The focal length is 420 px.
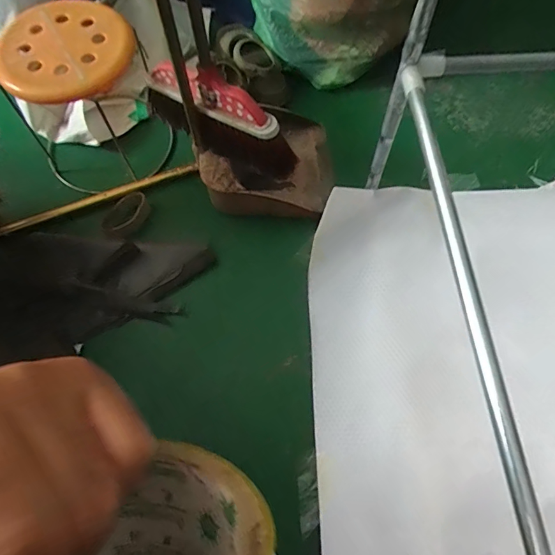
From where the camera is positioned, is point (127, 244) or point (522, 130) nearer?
point (127, 244)

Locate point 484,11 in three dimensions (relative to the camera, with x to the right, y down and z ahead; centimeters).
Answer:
(69.1, -89.1, 140.8)

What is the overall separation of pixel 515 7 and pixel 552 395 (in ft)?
5.074

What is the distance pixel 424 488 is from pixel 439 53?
1.045 feet

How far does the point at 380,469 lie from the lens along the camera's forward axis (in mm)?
346

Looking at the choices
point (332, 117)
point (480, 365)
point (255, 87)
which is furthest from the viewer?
point (332, 117)

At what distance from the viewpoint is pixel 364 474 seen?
34.7 cm

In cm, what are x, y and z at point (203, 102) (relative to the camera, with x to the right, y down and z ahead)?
(-12.5, -29.4, 70.4)

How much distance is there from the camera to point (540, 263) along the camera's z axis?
41.7 centimetres

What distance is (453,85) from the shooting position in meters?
1.014

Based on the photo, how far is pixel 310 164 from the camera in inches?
35.91

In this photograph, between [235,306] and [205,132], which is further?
[235,306]

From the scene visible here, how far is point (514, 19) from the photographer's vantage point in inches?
56.70

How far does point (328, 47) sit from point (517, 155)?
1.580ft

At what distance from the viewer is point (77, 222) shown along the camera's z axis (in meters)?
0.851

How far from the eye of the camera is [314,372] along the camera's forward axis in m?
0.375

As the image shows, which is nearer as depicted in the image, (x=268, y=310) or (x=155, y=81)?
(x=155, y=81)

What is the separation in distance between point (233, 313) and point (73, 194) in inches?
17.07

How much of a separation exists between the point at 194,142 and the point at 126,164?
209 mm

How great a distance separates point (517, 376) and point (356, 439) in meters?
0.160

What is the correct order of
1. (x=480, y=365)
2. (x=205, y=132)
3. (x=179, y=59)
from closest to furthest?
(x=480, y=365) < (x=179, y=59) < (x=205, y=132)

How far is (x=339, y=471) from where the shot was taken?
0.349m

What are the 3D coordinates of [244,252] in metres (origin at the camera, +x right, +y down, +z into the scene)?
(-0.066, -0.049, 0.839)
